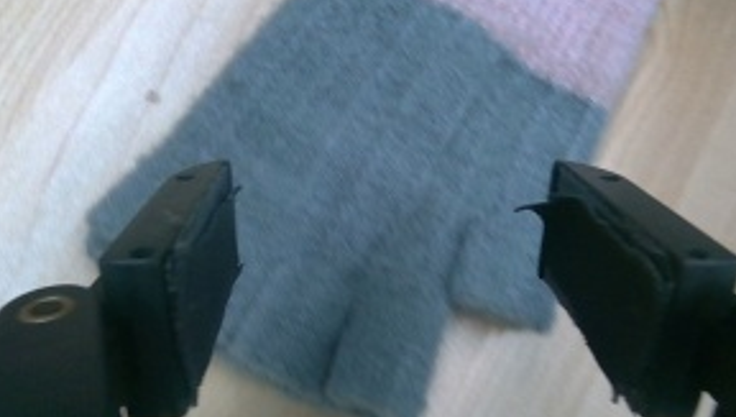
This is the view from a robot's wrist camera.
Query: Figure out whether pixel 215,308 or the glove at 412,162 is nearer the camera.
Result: Going with pixel 215,308.
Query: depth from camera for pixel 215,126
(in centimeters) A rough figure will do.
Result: Estimated at 15 cm.
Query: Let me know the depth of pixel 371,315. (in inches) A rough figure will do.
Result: Roughly 6 in.
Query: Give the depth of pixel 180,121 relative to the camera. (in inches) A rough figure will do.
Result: Close to 6 in.
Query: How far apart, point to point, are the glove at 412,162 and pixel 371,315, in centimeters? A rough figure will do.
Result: Roughly 4 cm.
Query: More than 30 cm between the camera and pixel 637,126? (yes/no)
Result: no
